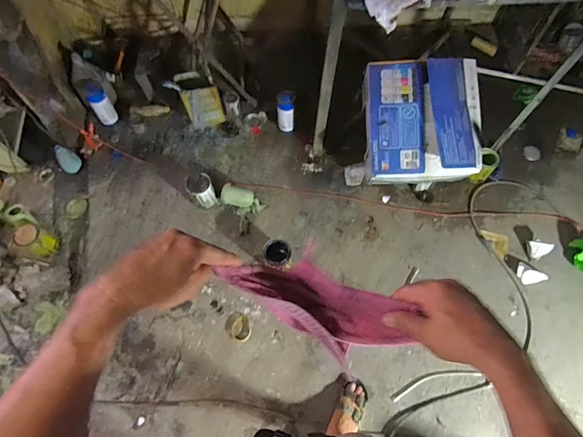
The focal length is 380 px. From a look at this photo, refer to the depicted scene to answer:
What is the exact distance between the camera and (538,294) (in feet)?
4.772

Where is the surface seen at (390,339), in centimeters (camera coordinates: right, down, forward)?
(13.2, 16.0, 48.9)

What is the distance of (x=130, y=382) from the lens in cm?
137.5

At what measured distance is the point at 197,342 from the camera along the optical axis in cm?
142.9

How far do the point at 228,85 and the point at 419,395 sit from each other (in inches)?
58.12

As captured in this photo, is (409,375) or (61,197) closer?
(409,375)

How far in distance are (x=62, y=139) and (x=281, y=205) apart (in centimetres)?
107.1

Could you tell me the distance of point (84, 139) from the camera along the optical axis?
72.56 inches

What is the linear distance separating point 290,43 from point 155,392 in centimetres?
182.1

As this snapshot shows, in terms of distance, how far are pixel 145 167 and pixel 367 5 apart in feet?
4.051

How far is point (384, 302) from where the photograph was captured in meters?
0.464

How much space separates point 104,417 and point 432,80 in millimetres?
1675

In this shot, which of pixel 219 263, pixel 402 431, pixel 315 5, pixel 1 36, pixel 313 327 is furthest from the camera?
pixel 315 5

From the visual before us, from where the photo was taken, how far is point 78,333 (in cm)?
37.4

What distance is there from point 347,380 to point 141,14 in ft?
6.345

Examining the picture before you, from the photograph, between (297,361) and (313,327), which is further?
(297,361)

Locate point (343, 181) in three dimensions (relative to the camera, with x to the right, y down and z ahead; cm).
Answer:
(24.5, -16.7, 170.8)

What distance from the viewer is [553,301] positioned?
1.433 meters

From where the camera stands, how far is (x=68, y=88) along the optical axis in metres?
1.751

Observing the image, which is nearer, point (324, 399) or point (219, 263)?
point (219, 263)

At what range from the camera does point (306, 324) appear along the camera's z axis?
0.555 meters

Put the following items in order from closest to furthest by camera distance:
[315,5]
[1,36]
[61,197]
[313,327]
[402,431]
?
[313,327] < [402,431] < [1,36] < [61,197] < [315,5]

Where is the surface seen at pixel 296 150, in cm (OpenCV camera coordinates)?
(2.9, -31.9, 178.8)
